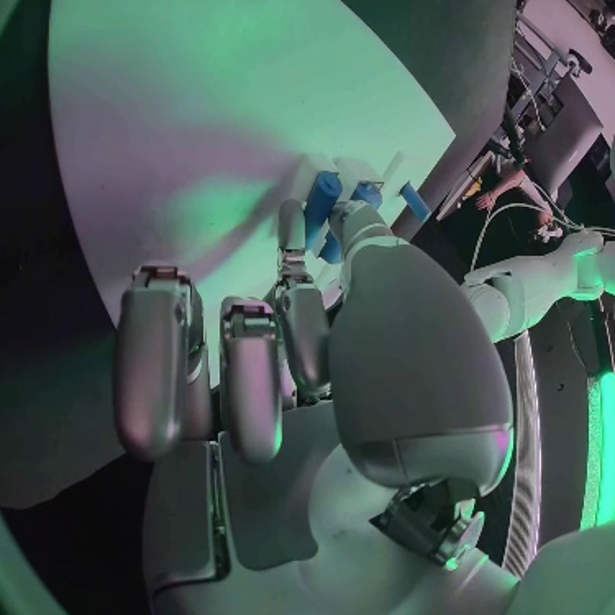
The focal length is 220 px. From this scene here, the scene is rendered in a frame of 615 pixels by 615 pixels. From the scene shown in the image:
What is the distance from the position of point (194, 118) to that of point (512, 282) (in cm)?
43.2

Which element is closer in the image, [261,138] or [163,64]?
[163,64]

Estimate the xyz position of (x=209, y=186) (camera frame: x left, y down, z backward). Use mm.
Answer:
(44, -41, -86)

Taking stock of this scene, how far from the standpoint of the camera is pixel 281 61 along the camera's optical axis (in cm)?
6.1

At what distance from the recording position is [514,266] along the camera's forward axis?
0.891 feet

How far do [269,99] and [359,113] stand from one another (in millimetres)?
62

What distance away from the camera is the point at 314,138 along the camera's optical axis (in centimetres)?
10.2

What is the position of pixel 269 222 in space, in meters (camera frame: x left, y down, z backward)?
(0.024, -0.042, -0.133)

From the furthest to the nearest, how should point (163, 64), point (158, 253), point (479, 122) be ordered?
1. point (479, 122)
2. point (158, 253)
3. point (163, 64)

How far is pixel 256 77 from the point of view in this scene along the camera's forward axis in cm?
6.2

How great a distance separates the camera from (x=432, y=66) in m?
0.10

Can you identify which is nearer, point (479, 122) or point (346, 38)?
point (346, 38)

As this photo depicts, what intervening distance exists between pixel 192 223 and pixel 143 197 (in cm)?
2.8

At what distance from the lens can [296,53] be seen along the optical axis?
6.1 centimetres

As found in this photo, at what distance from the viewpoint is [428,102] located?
13.3 cm

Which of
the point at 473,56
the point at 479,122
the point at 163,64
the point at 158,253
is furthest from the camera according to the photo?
the point at 479,122

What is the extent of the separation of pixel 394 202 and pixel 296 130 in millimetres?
192

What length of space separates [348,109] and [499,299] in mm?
328

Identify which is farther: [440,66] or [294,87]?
[440,66]

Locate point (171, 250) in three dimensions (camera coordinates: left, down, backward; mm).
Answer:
(67, -21, -96)

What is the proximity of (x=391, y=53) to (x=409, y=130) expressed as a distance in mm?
81

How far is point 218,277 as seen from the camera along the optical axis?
0.461 ft

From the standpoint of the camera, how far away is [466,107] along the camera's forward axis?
186mm
